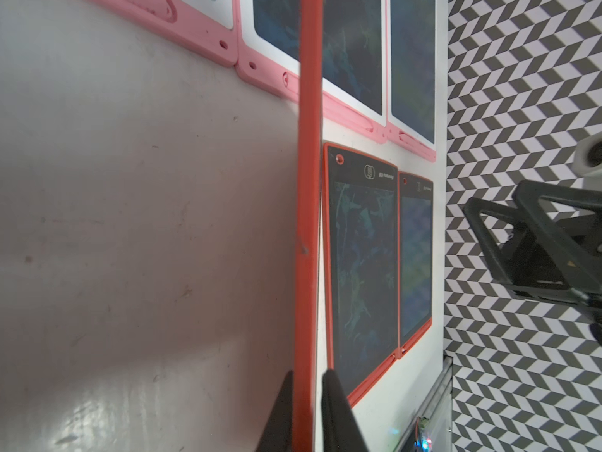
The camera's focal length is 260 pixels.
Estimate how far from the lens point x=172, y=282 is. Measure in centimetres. Looks like 12.6 centimetres.
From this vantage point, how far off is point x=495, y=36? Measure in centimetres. Roughly 54.5 centimetres.
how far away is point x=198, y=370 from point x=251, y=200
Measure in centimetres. Best guess: 9.6 centimetres.
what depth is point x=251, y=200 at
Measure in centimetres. The camera is 16.6 centimetres from point x=251, y=200.
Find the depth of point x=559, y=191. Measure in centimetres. Around 19.0 centimetres.
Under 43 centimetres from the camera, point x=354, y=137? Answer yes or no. yes
